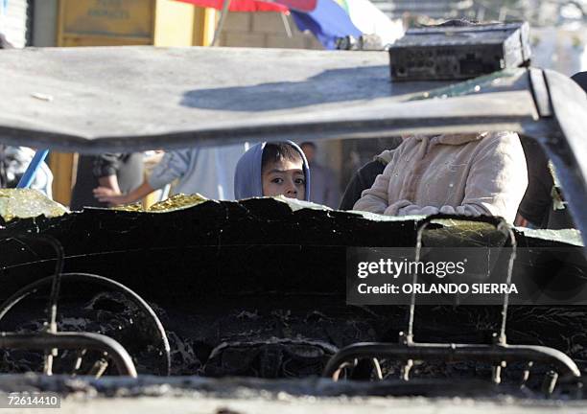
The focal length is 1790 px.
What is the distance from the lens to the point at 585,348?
507 cm

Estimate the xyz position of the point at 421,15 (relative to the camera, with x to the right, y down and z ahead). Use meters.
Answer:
(2.36, -3.53, 33.06)

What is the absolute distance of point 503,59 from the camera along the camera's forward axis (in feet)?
12.5

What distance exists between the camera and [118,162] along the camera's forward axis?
487 inches

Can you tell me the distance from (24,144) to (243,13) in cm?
1471

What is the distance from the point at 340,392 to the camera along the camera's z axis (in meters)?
3.10

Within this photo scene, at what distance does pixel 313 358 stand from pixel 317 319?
0.18 m

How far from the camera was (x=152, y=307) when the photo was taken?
17.3 feet

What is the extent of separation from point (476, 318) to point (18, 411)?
2471 millimetres

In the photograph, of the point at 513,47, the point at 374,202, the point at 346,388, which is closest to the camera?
the point at 346,388

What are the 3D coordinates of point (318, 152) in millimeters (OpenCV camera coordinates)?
(249, -530, 17536)

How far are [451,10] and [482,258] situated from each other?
32770mm

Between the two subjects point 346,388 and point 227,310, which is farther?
point 227,310

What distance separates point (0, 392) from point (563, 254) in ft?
7.63

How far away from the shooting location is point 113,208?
5.16 meters

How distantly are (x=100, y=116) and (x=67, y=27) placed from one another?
11.9 metres

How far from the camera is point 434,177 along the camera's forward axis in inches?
237

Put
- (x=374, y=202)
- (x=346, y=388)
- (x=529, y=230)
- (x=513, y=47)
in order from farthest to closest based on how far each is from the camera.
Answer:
1. (x=374, y=202)
2. (x=529, y=230)
3. (x=513, y=47)
4. (x=346, y=388)

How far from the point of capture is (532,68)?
3.92 m

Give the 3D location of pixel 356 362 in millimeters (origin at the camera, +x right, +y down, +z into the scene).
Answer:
(153, 380, 4372)

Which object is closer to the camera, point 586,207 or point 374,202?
point 586,207

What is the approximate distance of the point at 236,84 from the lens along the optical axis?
4.01m
